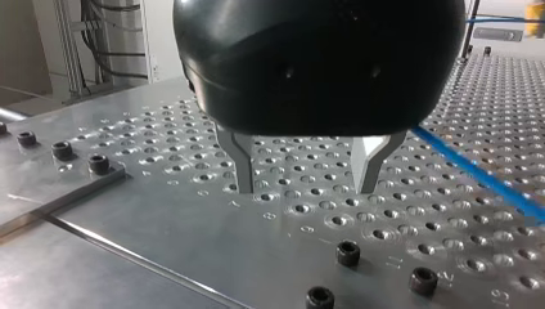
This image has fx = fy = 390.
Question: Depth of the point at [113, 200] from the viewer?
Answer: 7.6 in

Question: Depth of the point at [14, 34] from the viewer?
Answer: 89.0 in

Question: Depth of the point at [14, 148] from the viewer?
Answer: 9.4 in

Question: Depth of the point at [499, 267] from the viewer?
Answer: 6.4 in

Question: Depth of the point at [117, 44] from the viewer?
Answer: 78.8 in

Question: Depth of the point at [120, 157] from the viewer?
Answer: 9.3 in

